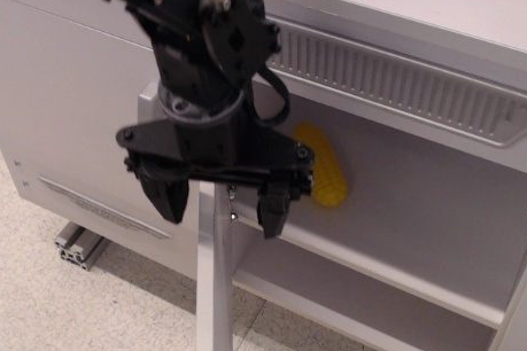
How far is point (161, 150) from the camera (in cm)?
35.5
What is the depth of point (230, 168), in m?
0.347
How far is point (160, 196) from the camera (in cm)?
37.8
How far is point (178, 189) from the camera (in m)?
0.396
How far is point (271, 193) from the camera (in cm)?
35.4
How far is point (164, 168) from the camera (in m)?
0.370
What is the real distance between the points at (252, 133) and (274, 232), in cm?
6.3
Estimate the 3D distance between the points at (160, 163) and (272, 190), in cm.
6.3
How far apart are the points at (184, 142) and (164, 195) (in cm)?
5.0
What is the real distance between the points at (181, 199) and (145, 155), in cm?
4.9
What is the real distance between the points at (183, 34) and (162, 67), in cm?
2.0
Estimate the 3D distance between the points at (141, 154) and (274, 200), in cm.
7.4
